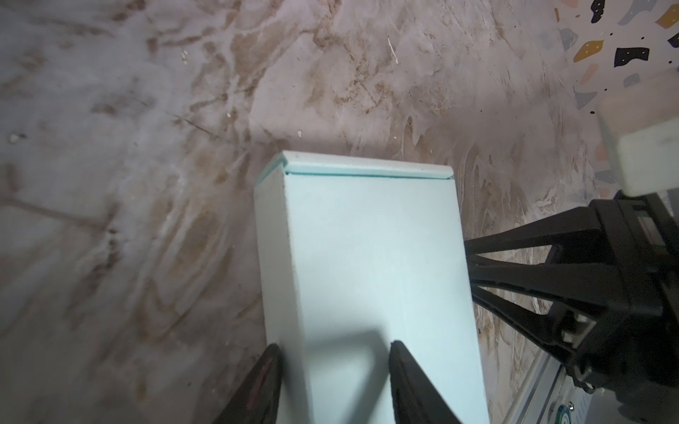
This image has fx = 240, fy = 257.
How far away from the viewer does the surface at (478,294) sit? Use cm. 16.0 centimetres.
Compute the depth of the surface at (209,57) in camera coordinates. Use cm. 11.2 centimetres.
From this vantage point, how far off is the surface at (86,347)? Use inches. 3.2 inches.
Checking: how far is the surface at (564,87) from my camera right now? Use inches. 16.3 inches.
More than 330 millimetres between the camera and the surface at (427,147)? Nope.
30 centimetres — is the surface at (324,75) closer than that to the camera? Yep.
